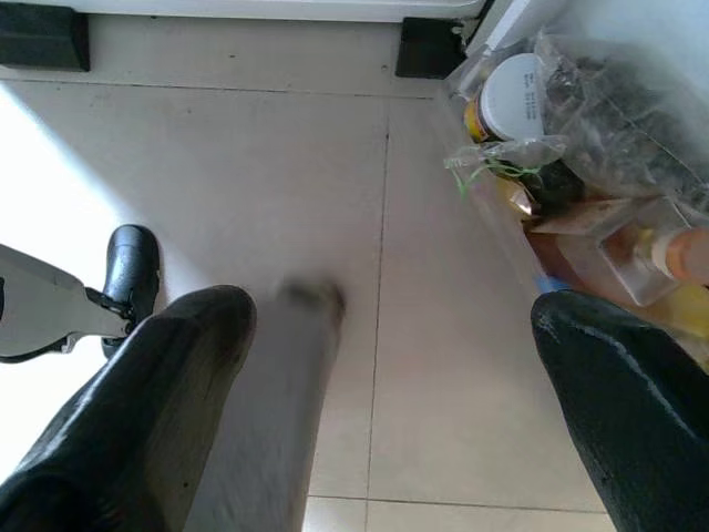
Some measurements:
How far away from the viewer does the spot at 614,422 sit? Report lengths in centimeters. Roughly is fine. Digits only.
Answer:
7
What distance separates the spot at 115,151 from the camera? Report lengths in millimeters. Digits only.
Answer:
611
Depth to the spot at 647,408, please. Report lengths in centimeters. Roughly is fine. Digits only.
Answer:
6
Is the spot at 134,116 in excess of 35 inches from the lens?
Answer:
no
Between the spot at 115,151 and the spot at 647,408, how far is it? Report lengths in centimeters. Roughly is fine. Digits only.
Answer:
68
